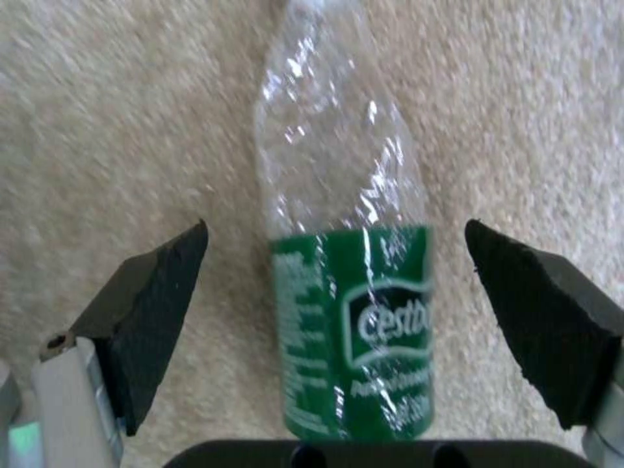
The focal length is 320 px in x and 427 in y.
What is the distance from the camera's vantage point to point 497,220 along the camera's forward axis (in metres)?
0.16

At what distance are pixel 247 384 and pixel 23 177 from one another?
0.421 ft

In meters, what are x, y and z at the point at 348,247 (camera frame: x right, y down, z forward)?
(0.011, 0.003, 0.103)

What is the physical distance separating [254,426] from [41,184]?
0.13 m

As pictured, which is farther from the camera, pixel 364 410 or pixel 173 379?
pixel 173 379

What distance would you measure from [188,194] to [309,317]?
0.264 ft

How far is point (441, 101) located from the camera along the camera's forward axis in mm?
155

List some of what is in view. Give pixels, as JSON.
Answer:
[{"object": "clear plastic bottle", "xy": [345, 260]}]

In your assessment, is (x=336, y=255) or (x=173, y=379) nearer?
(x=336, y=255)

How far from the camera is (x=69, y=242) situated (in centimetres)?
14.8

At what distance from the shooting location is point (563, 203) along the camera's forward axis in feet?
0.53

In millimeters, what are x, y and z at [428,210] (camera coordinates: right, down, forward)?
(57, -9, 156)

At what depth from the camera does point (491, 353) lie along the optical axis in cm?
16.0

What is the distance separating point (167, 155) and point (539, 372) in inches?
6.23

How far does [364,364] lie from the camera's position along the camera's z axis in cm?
10.4

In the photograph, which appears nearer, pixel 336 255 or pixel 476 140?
pixel 336 255

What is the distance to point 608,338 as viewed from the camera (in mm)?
70

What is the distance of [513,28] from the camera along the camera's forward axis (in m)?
0.16
